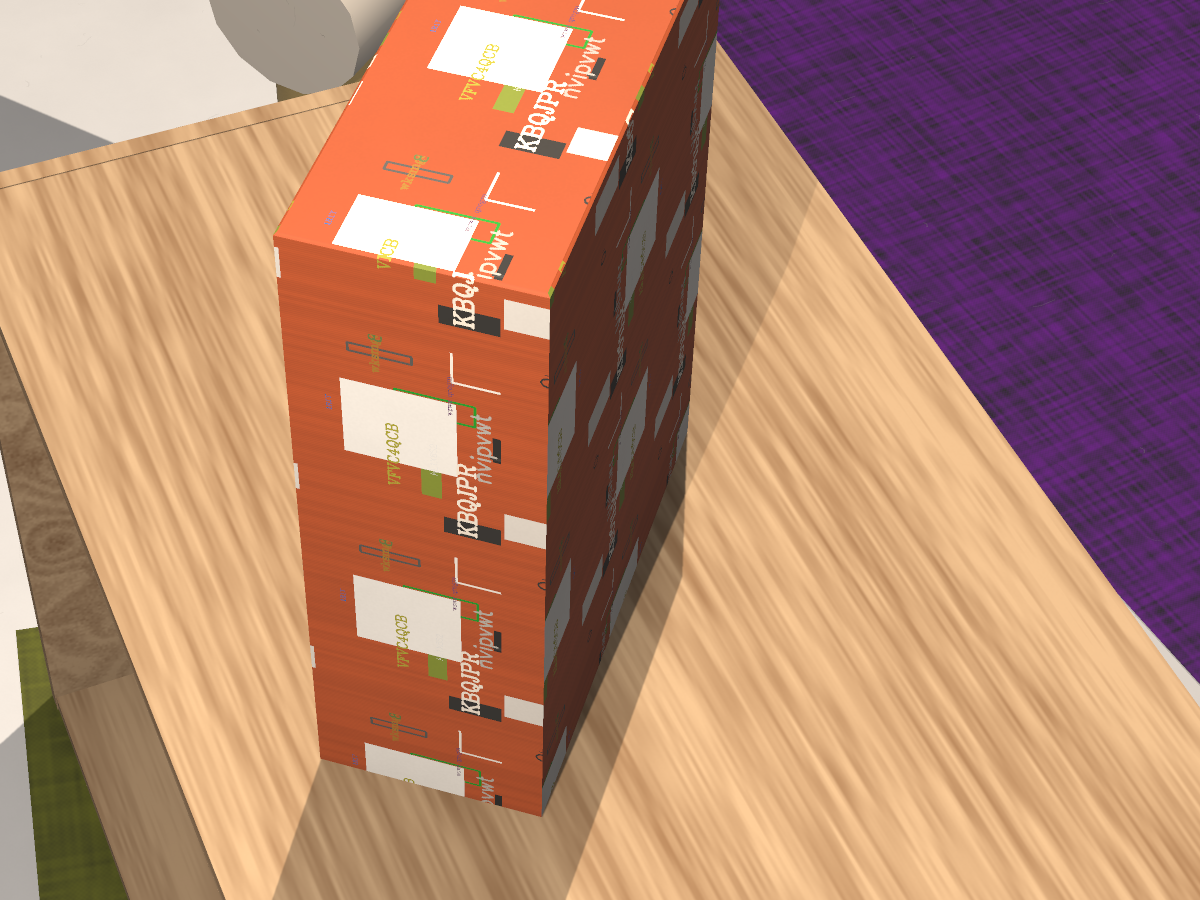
Report the depth value at the box at (491, 371). (Unit: inches) Format: JSON
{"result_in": 23.9}

which is nearer, pixel (375, 68) or pixel (1160, 837)
Format: JSON
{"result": "pixel (375, 68)"}

quick check: pixel (59, 625) or pixel (594, 78) closer to cam? Format: JSON
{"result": "pixel (594, 78)"}

camera to pixel (304, 69) distance pls
(Unit: inches) Format: JSON
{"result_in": 48.0}

Does the gap between the lens and pixel (211, 35) exceed 40 inches? Format: JSON
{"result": true}

From this vantage point, how far off is pixel (79, 589), in inches? Format: JSON
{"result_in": 42.1}

What is the distance between the box at (491, 371) and pixel (79, 589), measured point to point, in inches? Format: JSON
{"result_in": 19.8}

